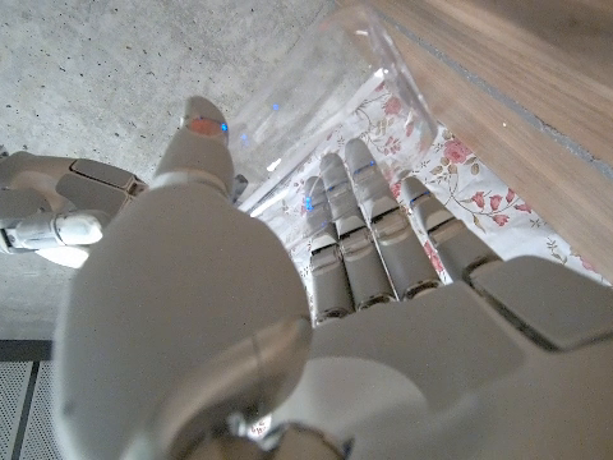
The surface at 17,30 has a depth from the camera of 0.57 m.
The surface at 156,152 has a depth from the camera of 0.79 m.
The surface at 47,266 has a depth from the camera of 0.92 m.
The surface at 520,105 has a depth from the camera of 0.23 m.
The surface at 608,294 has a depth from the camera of 0.05 m.
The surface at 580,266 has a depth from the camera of 0.37 m.
